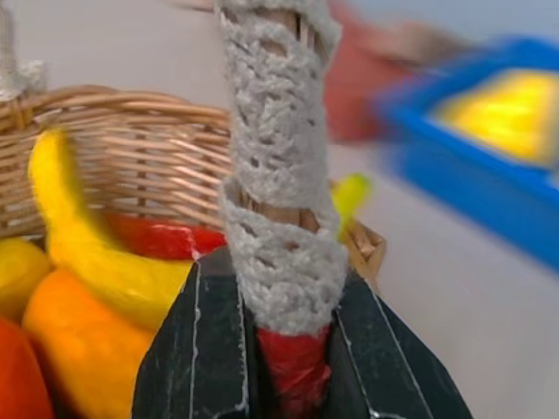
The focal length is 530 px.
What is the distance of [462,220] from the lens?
37.0cm

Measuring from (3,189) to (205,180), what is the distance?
0.316ft

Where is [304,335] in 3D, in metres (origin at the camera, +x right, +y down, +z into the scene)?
(0.003, 0.016, 0.069)

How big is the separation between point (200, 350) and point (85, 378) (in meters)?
0.131

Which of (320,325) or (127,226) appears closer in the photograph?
(320,325)

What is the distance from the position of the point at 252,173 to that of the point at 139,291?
0.431 feet

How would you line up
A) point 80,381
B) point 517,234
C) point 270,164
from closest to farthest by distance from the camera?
point 270,164, point 80,381, point 517,234

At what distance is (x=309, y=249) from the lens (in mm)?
66

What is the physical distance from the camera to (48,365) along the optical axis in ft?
0.592

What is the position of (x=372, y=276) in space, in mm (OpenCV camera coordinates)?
(33, 24, 195)

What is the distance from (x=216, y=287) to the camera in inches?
2.87

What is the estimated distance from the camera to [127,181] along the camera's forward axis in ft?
0.852

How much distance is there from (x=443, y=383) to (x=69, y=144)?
214 mm

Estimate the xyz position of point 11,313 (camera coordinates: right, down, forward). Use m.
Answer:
(-0.108, 0.042, 0.203)

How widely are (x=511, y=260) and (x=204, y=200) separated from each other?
207mm

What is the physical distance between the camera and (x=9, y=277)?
0.205m

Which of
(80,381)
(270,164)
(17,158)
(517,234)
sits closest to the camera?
(270,164)

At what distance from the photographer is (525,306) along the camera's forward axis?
32.1cm

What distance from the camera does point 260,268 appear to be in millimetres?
67

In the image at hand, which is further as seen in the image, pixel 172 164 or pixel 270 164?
pixel 172 164

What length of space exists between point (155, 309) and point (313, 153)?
131 millimetres

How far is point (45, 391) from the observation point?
0.175m

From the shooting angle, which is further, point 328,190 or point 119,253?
point 119,253
